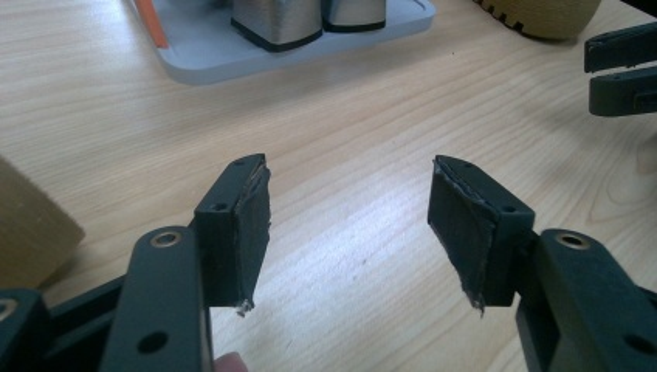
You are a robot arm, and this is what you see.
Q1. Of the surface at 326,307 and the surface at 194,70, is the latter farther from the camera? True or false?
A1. True.

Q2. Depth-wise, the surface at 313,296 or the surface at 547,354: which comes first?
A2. surface at 547,354

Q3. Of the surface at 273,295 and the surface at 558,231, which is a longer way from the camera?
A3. surface at 273,295

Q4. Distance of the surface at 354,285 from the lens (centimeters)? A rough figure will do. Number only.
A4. 15

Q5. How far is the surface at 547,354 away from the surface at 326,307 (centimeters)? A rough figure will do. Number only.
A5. 10

